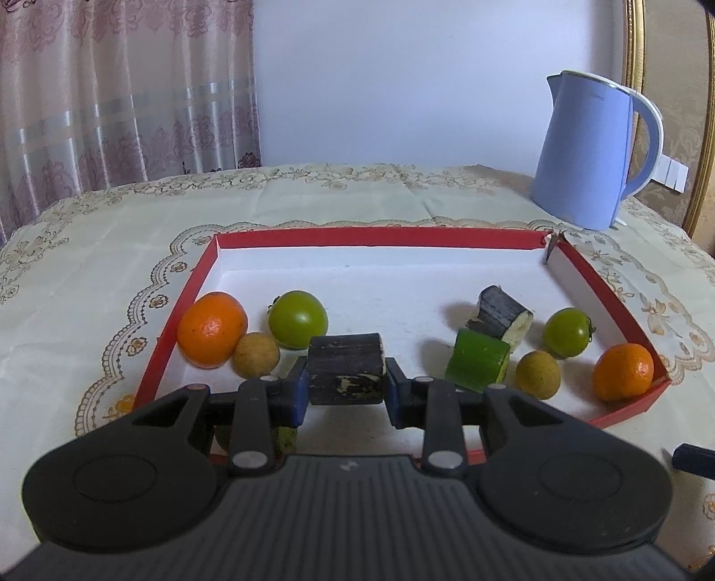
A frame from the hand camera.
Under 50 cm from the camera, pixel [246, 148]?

No

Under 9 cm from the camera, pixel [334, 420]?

No

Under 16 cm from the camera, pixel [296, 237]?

No

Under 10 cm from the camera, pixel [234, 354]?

No

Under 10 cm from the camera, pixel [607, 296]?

No

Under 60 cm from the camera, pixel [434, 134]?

No

